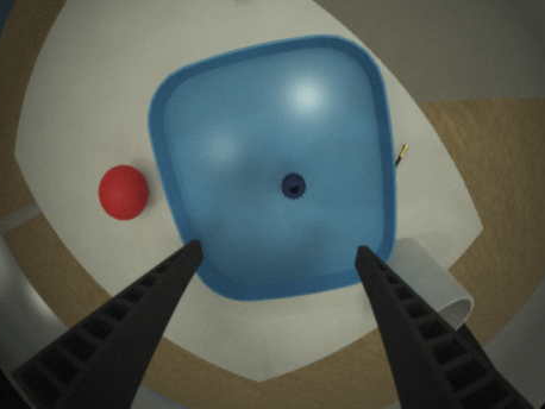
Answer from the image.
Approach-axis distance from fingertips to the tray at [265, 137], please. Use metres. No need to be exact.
0.10 metres
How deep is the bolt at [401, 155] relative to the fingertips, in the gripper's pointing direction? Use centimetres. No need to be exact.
10 centimetres
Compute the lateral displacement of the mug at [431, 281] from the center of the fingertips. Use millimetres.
131 millimetres right
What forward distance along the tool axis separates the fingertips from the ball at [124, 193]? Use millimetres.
49 millimetres
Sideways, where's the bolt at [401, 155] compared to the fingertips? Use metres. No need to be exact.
0.12 metres right
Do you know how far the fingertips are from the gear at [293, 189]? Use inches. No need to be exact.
4 inches
